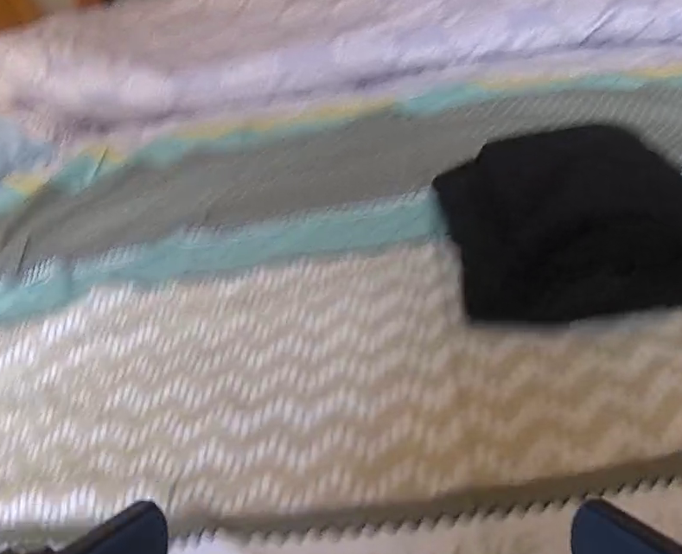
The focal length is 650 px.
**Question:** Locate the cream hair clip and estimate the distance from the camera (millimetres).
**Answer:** Can't see any cream hair clip

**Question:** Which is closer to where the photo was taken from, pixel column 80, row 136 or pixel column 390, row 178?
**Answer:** pixel column 390, row 178

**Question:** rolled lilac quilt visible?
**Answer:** Yes

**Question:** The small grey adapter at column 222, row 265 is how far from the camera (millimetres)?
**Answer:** Can't see any small grey adapter

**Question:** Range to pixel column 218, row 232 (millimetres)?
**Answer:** 625

